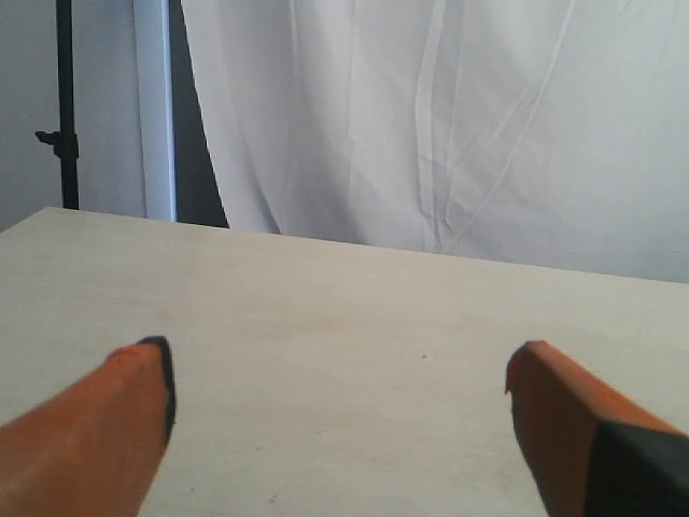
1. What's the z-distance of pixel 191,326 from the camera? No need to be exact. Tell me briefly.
Roughly 49 cm from the viewpoint.
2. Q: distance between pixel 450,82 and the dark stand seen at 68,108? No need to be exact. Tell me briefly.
roughly 53 cm
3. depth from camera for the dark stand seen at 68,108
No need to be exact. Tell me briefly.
75 cm from the camera.
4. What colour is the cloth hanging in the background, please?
The hanging cloth is white.
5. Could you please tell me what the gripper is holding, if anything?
Nothing
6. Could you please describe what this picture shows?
Two gripper fingers are held over an empty, pale tabletop, with a hanging white cloth and a black pole behind it.
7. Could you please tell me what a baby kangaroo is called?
A joey
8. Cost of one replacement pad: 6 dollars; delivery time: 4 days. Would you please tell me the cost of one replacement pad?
One replacement pad costs 6 dollars.
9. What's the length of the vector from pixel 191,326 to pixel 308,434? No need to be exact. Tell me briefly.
Around 17 cm.
